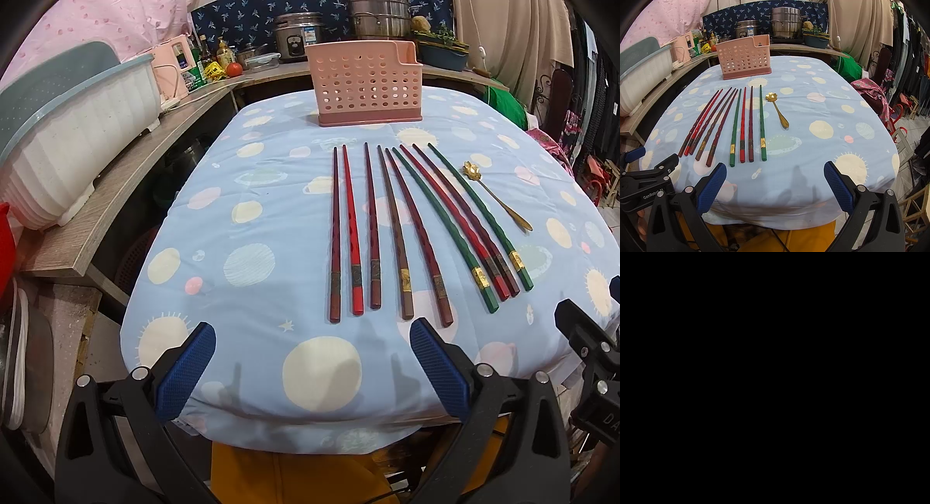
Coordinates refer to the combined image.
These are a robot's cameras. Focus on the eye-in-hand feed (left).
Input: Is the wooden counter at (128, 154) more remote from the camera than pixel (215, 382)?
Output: yes
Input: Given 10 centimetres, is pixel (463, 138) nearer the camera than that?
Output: no
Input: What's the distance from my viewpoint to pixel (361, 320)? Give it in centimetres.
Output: around 15.9 centimetres
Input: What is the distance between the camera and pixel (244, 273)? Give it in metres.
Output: around 0.200 metres
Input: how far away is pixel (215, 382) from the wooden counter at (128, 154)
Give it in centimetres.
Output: around 42.8 centimetres
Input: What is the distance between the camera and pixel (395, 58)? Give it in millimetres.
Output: around 259 millimetres
